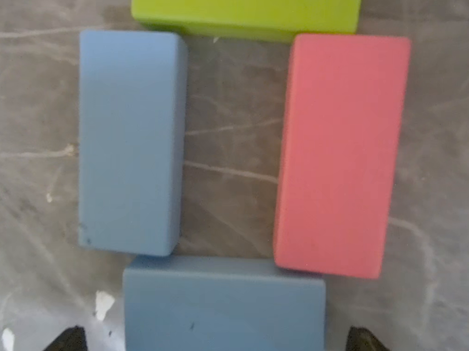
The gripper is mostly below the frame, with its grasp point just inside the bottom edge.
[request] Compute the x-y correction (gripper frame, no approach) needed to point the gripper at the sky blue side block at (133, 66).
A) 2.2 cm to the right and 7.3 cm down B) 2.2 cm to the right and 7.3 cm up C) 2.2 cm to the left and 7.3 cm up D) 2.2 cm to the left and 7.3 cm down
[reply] C
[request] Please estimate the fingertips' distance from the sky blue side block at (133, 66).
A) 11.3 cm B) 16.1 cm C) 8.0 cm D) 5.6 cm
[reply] C
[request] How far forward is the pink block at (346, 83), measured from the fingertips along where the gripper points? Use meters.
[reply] 0.018 m.
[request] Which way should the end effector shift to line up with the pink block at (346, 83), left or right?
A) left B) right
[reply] B
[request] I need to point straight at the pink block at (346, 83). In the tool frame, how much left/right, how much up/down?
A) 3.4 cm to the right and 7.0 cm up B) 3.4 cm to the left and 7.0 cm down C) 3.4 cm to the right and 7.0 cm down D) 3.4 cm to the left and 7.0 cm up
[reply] A
